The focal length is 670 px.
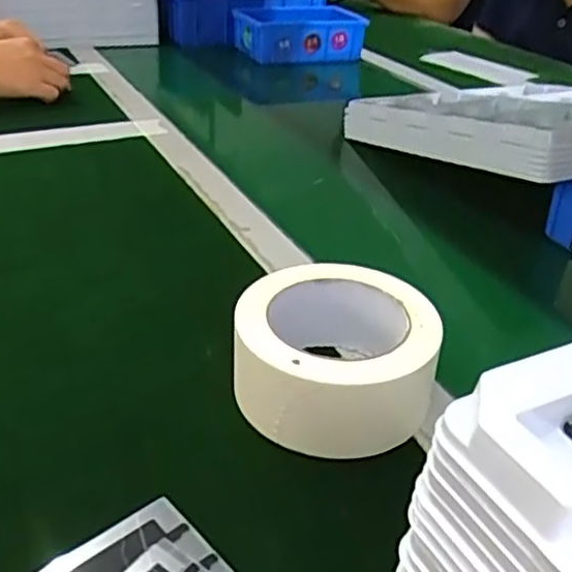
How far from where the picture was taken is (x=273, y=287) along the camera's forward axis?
0.39 metres

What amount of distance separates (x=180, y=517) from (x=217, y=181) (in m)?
0.38

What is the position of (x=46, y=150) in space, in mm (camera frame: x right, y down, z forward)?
(-253, -143, 705)

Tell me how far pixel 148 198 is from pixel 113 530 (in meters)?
0.37

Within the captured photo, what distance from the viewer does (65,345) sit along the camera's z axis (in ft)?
1.36

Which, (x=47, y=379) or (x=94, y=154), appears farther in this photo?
(x=94, y=154)

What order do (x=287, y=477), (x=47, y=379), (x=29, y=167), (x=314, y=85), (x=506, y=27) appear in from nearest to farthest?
1. (x=287, y=477)
2. (x=47, y=379)
3. (x=29, y=167)
4. (x=314, y=85)
5. (x=506, y=27)

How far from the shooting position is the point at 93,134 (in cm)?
75.3

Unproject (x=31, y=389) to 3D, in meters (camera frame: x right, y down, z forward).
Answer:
(-0.143, 0.058, 0.379)

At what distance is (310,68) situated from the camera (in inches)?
43.26

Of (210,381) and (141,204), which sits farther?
(141,204)

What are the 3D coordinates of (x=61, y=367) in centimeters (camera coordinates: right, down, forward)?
(-13.2, 4.8, 39.6)

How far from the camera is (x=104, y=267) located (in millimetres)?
496

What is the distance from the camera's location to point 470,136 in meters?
0.60

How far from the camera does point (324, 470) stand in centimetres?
34.8

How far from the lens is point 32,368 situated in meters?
0.39

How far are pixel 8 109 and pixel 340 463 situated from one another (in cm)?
65.4

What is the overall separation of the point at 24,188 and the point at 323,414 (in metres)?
0.42

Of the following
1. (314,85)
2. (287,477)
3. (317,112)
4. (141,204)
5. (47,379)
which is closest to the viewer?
(287,477)

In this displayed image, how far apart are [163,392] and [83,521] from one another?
8.9cm

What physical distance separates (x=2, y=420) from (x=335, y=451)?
176 mm

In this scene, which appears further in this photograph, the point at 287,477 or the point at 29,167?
the point at 29,167

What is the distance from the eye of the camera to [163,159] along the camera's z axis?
2.243ft
